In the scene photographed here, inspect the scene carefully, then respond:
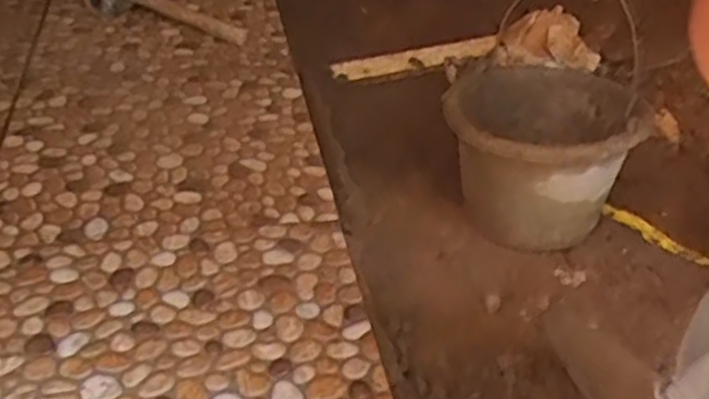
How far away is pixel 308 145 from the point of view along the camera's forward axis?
3.303ft

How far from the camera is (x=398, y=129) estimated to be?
1.05 metres

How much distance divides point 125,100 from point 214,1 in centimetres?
37.7

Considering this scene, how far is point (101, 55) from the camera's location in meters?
1.19

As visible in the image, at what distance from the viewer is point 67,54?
1.21 m

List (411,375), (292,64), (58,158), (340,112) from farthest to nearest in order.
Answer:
(292,64) > (340,112) > (58,158) > (411,375)

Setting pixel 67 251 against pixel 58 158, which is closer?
pixel 67 251

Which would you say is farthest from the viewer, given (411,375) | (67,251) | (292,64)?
(292,64)

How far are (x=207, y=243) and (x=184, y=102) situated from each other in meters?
0.33

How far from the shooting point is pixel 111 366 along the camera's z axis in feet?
2.25

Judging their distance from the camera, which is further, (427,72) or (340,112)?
(427,72)

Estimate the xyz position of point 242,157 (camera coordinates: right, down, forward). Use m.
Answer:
(-0.143, -0.054, 0.985)

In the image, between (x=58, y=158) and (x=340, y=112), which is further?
(x=340, y=112)

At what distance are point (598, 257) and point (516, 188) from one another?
15.8cm

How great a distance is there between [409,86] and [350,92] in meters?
0.10

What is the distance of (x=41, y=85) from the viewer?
3.712 ft

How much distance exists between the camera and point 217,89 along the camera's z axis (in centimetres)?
113.3

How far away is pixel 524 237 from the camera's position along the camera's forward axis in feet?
2.87

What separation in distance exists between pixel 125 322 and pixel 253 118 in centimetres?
40.8

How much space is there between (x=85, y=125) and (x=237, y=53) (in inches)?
11.48

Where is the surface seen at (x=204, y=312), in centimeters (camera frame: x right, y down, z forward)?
(-14.6, 11.0, 74.6)

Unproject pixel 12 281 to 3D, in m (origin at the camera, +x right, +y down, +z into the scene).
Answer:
(-0.341, 0.081, 0.767)

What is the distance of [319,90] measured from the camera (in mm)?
1121
